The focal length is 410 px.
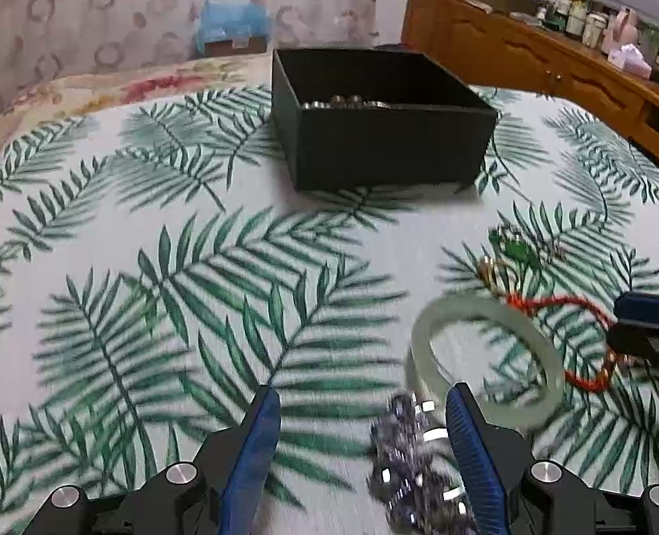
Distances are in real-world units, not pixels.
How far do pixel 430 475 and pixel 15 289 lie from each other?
22.4 cm

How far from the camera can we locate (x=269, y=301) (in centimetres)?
18.6

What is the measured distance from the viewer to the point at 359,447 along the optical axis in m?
0.140

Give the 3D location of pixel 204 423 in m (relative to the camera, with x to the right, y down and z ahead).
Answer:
(-0.048, 0.058, 0.142)

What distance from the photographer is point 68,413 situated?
0.448 feet

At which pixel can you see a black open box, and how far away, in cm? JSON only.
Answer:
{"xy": [379, 127], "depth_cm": 22.3}

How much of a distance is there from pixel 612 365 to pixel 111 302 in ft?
0.822

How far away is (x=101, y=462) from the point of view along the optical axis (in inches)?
4.92

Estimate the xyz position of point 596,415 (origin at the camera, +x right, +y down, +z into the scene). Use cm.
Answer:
(12.0, 6.7, 14.9)

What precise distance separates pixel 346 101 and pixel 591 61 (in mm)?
1347

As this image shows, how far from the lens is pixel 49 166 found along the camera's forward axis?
0.265 meters

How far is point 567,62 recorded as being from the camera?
3.942 ft

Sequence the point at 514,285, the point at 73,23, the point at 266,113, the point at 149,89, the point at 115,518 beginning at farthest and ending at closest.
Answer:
the point at 73,23
the point at 149,89
the point at 266,113
the point at 514,285
the point at 115,518

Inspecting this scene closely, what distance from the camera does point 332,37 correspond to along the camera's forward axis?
1.983m

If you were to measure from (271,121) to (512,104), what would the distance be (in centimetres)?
27.3

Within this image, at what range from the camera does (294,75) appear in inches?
11.85

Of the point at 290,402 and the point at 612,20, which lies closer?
the point at 290,402
